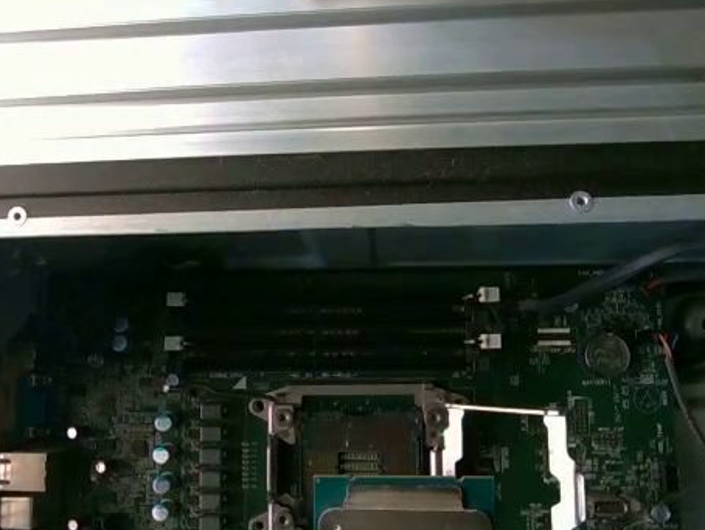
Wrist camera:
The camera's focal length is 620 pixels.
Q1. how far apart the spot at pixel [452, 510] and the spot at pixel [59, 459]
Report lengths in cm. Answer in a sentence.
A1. distance from the spot at pixel [452, 510] to the spot at pixel [59, 459] is roughly 20.3 cm

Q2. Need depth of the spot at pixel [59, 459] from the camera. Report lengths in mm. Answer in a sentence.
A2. The depth of the spot at pixel [59, 459] is 274 mm.

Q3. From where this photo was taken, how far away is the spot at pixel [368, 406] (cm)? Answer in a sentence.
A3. Along the camera's viewing axis, the spot at pixel [368, 406] is 28.6 cm out.

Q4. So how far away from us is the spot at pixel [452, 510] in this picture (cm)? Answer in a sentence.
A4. Along the camera's viewing axis, the spot at pixel [452, 510] is 15.1 cm out.

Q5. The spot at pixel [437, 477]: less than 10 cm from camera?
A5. no

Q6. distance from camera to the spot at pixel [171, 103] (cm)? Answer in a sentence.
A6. The camera sees the spot at pixel [171, 103] at a depth of 33.2 cm.

